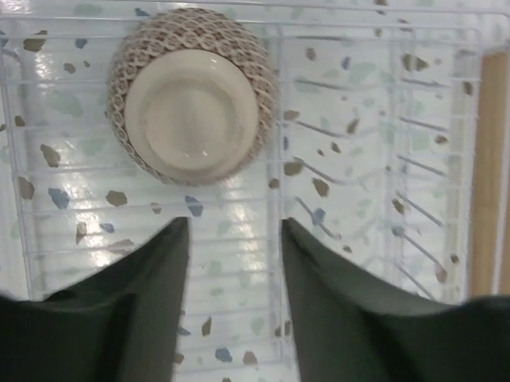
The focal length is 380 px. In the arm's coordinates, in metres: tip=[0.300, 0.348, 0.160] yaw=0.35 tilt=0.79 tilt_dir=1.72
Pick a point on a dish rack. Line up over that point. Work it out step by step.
Dish rack: pixel (368, 154)
Going straight down, the gripper lands at: (197, 181)
Offset right in the picture ≈ 0.149 m
Offset up in the picture ≈ 0.020 m
Picture right, in the arm's axes = (cos(yaw), sin(yaw)) = (cos(0.35), sin(0.35)) = (0.939, 0.343)
Picture up, in the arm's axes = (-sin(yaw), cos(yaw)) = (-0.343, 0.939)
Move = offset right × picture right + offset up × picture up = 0.149 × (0.939, 0.343) + 0.020 × (-0.343, 0.939) = (0.133, 0.070) m
New position = tip + move = (0.300, 0.348) + (0.133, 0.070) = (0.433, 0.418) m
Distance to move = √(0.133² + 0.070²) = 0.150 m
Lined up before moving (within 0.02 m)? 0.150 ≥ 0.02, so no
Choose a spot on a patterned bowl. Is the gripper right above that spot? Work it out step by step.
Patterned bowl: pixel (192, 82)
Going straight down, the gripper lands at: (197, 181)
Offset right in the picture ≈ -0.011 m
Offset up in the picture ≈ 0.064 m
Picture right, in the arm's axes = (cos(yaw), sin(yaw)) = (cos(0.35), sin(0.35)) = (0.939, 0.343)
Picture up, in the arm's axes = (-sin(yaw), cos(yaw)) = (-0.343, 0.939)
Move = offset right × picture right + offset up × picture up = -0.011 × (0.939, 0.343) + 0.064 × (-0.343, 0.939) = (-0.032, 0.056) m
New position = tip + move = (0.300, 0.348) + (-0.032, 0.056) = (0.268, 0.404) m
Distance to move = √((-0.032)² + 0.056²) = 0.064 m
Lined up (within 0.02 m)? 0.064 ≥ 0.02, so no
